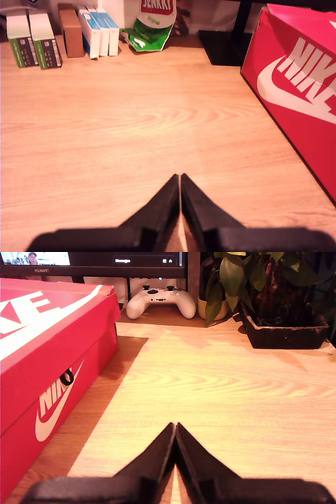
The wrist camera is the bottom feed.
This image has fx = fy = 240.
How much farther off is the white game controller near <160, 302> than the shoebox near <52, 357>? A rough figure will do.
0.30 meters, approximately.
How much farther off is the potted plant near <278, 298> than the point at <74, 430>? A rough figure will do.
0.15 meters, approximately.
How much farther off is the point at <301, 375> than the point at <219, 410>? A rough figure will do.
0.05 meters, approximately.
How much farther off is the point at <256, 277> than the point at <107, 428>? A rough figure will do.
0.10 meters, approximately.
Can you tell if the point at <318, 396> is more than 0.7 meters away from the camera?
No
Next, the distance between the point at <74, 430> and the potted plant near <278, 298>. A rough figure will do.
roughly 0.40 meters
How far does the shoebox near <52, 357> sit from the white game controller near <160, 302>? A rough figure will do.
Best guess: 0.35 meters.
